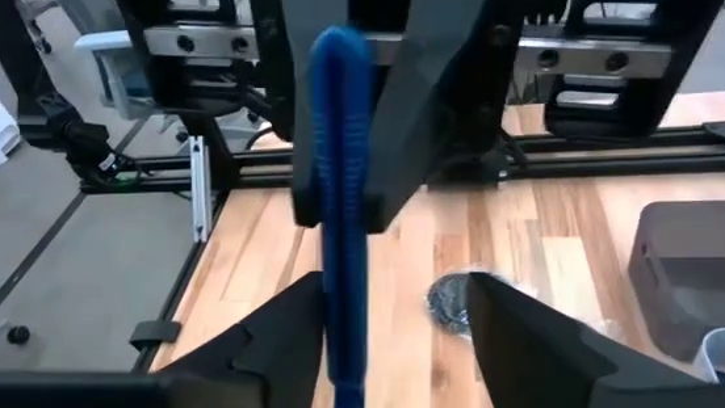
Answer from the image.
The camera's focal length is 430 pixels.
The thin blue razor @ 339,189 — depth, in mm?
83 mm

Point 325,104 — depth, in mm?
77 mm

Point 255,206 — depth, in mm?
654 mm

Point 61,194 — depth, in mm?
2139 mm

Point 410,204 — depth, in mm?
608 mm

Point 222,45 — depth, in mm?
151 mm

